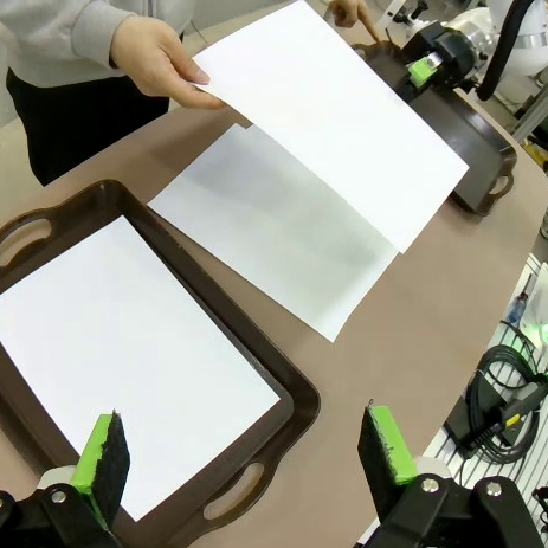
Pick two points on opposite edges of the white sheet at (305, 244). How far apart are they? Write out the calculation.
Actual size ≈ 29.9 cm
Edges: (195, 161), (367, 290)
Apparent size = √((367 - 195)² + (290 - 161)²) = 215 px
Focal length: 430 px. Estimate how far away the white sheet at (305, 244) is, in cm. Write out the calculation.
Distance = focal length · actual size / apparent size = 430 · 29.9 / 215 = 59.8 cm
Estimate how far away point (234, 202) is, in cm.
57.1
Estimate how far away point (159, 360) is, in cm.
46.6
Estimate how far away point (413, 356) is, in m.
0.538
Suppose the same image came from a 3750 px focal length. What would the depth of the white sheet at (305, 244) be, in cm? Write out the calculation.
Distance = focal length · actual size / apparent size = 3750 · 29.9 / 215 = 521.5 cm
